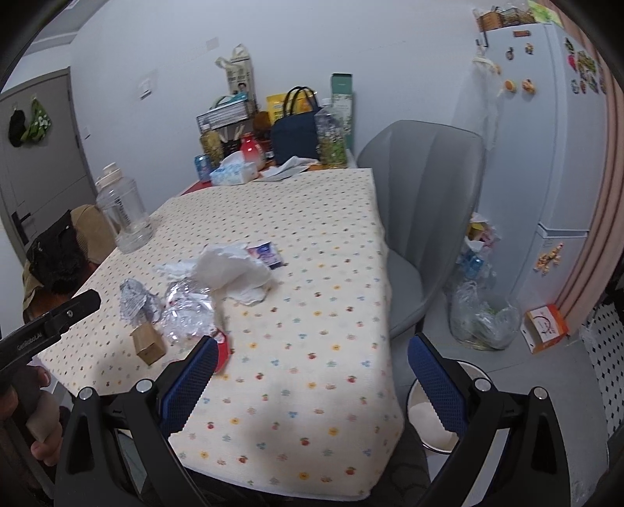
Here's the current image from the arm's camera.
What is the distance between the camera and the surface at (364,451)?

14.9 centimetres or so.

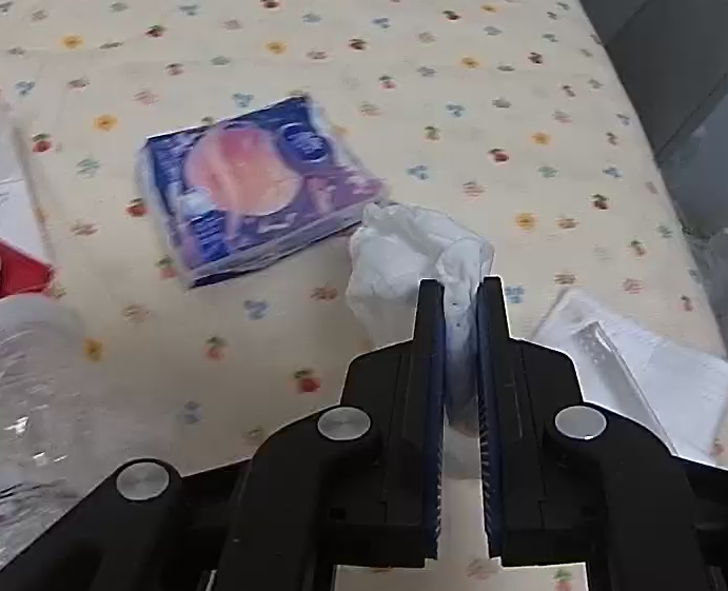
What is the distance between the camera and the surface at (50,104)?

21.8 centimetres or so.

